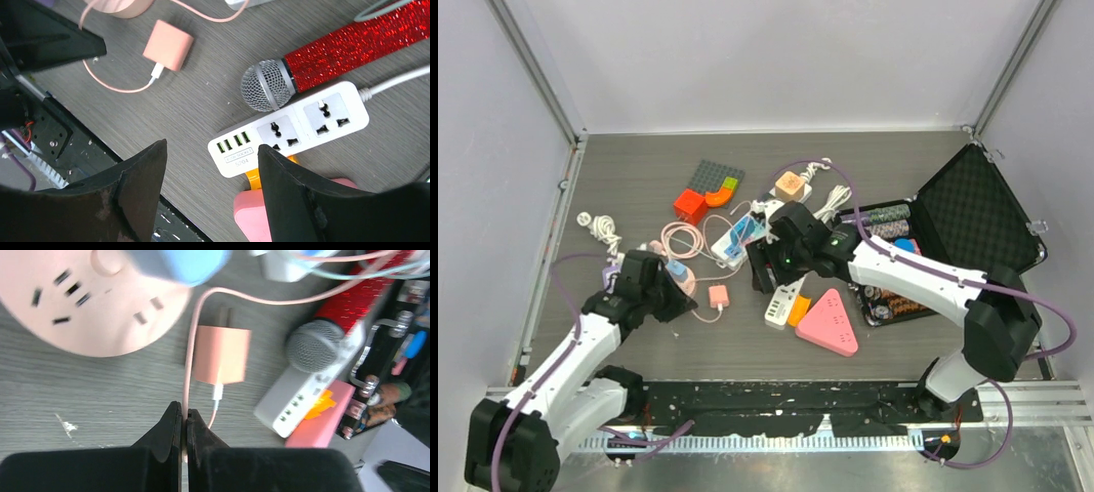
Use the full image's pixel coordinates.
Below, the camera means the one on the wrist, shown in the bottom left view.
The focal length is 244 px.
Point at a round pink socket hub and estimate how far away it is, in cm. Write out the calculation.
Position in the image: (81, 309)
Edges: (0, 301), (188, 301)
Apparent size = 188 − 0 = 188 px
Actual size ≈ 9.3 cm
Depth = focal length × actual size / apparent size = 244 × 9.3 / 188 = 12.1 cm
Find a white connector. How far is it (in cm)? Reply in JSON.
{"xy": [217, 393], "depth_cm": 20.4}
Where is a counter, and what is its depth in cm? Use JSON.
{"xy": [19, 399], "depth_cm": 14.8}
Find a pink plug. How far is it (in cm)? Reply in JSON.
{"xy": [222, 354], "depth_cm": 18.1}
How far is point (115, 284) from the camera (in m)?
0.12
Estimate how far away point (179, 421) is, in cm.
11.4
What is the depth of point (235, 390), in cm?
25.6
